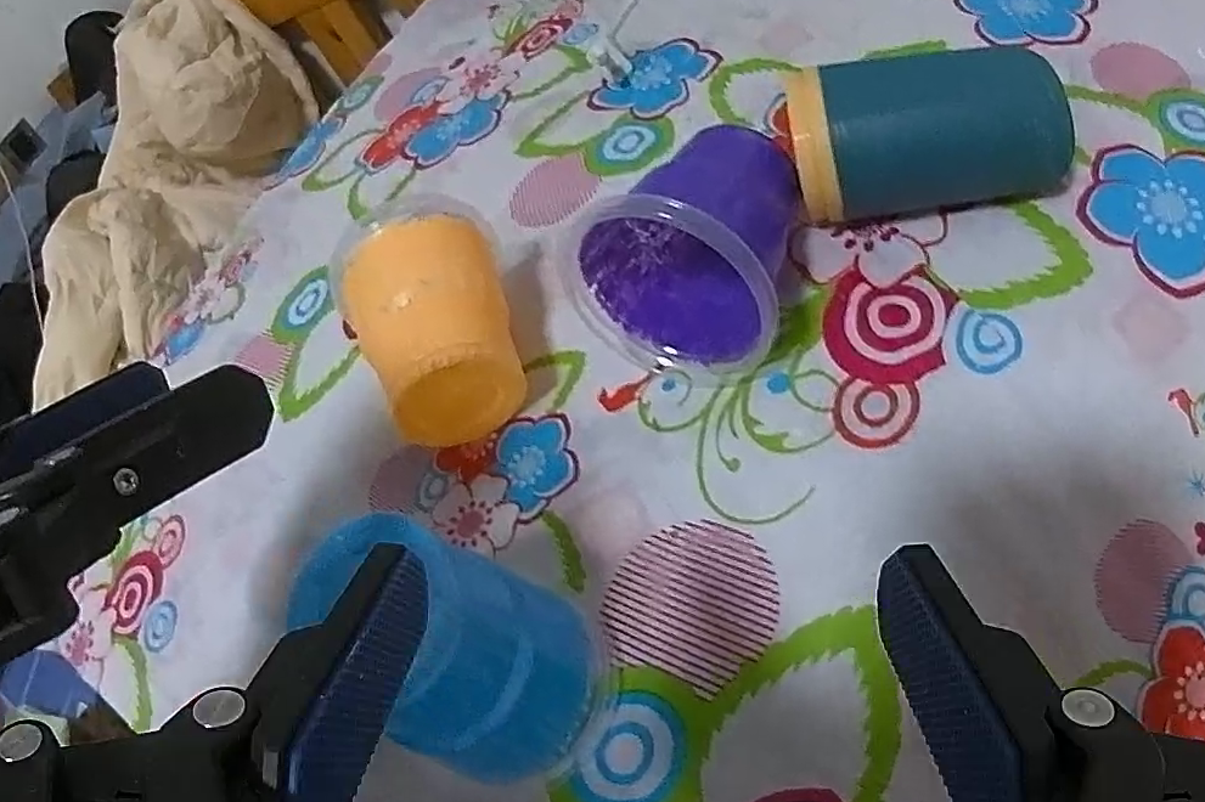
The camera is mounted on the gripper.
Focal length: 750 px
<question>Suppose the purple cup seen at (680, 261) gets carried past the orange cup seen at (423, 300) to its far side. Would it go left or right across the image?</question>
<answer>Left</answer>
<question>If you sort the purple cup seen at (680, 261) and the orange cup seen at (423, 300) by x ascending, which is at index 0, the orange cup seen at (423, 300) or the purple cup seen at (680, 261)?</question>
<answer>The orange cup</answer>
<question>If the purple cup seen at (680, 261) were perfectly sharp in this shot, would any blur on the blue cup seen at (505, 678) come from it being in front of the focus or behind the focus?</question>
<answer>In front of the focus</answer>
